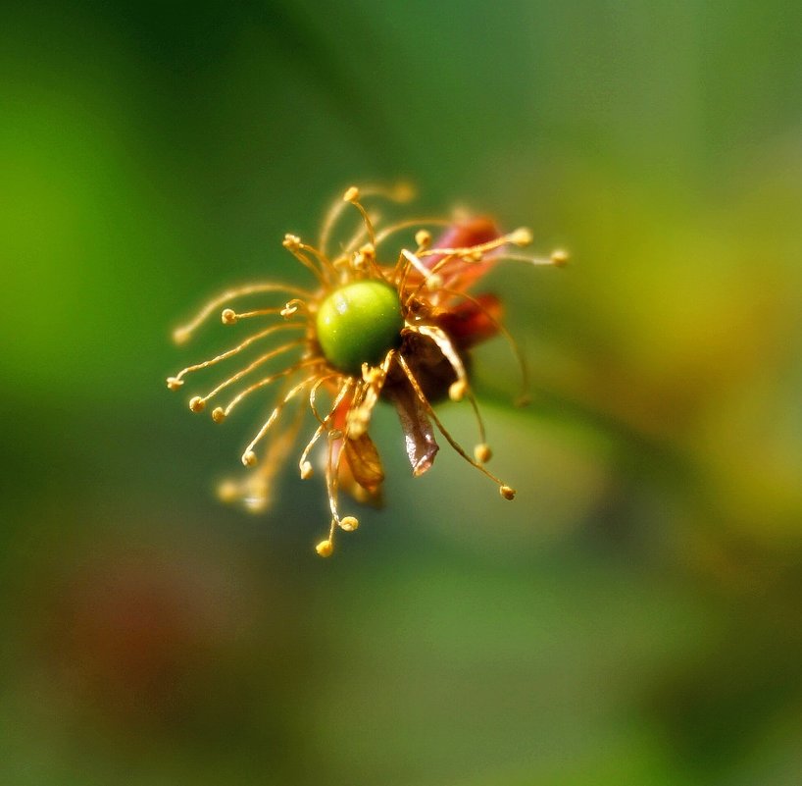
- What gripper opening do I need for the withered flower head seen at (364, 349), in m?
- 0.019 m
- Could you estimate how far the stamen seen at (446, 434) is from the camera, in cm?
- 8.0 cm
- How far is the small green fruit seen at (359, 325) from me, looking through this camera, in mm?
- 79 mm
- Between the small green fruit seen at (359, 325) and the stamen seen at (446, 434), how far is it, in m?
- 0.007 m
